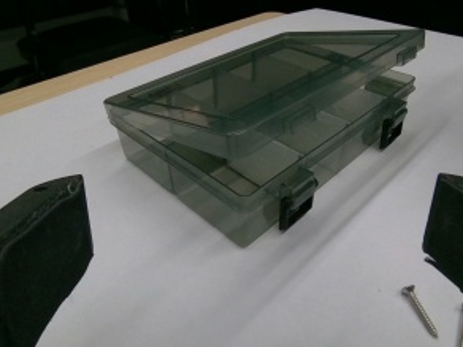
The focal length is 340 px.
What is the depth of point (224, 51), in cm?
42.3
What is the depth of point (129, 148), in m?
0.244
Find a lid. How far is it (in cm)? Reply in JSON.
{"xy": [238, 87], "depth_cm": 27.7}
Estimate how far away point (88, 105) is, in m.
0.326
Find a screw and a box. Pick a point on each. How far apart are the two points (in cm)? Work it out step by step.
Screw: at (409, 290), depth: about 16.8 cm
Box: at (243, 129), depth: about 14.9 cm
Gap across the image: about 11.2 cm
Depth gap = 16.8 - 14.9 = 1.9 cm
Straight-line distance = sqrt(gap across the image^2 + depth gap^2) = sqrt(11.2^2 + 1.9^2) = 11.4 cm
